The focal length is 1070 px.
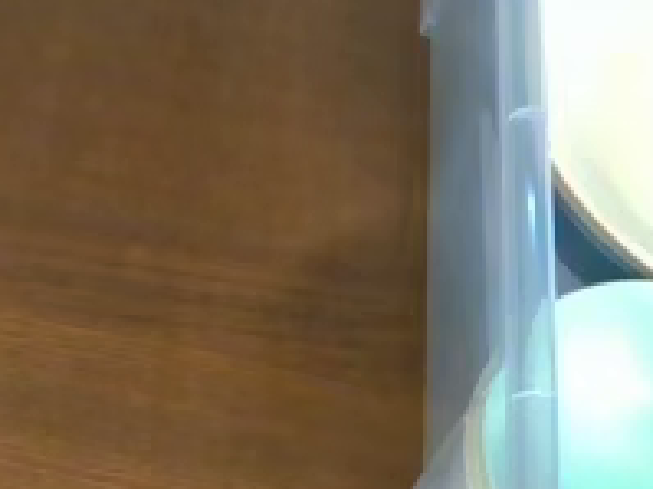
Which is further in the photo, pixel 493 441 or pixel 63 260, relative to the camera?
pixel 63 260

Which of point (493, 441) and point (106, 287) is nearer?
point (493, 441)

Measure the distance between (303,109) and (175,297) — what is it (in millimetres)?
103

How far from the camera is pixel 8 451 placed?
1.145 ft

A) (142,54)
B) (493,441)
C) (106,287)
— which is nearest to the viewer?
(493,441)

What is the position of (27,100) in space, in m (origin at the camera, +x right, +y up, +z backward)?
(-0.120, 0.058, -0.419)

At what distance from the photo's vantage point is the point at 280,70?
1.492 ft

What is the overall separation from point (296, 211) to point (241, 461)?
10.5 cm

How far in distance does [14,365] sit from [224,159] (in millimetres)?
120

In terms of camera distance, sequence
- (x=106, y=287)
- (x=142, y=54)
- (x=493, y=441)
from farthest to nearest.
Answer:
(x=142, y=54) > (x=106, y=287) > (x=493, y=441)

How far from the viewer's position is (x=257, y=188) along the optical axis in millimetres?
424

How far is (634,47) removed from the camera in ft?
1.530

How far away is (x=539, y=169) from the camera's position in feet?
0.939

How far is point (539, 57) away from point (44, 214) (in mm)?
192

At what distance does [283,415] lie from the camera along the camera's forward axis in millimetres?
380

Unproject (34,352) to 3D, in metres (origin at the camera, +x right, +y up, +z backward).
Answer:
(-0.104, -0.038, -0.369)

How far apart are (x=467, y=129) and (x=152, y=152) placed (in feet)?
0.394

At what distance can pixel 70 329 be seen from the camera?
376mm

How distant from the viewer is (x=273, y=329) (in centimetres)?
39.6

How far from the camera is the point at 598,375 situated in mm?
363

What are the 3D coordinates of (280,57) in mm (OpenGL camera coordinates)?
(-21, 78, -459)

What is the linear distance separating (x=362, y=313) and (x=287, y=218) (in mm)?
48

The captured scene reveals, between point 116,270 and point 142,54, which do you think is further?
point 142,54
